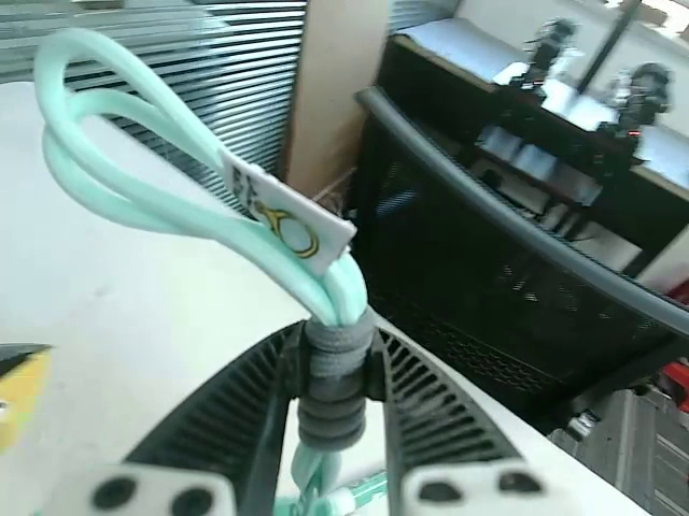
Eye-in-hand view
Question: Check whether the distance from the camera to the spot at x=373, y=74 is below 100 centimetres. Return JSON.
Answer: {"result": false}

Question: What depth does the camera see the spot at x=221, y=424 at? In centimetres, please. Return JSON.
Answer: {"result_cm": 9.3}

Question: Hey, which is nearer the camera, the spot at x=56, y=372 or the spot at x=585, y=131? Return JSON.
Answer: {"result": "spot at x=56, y=372"}

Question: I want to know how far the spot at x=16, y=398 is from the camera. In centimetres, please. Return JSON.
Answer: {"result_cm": 27.2}

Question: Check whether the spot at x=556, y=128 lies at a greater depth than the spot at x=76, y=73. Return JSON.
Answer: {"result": true}

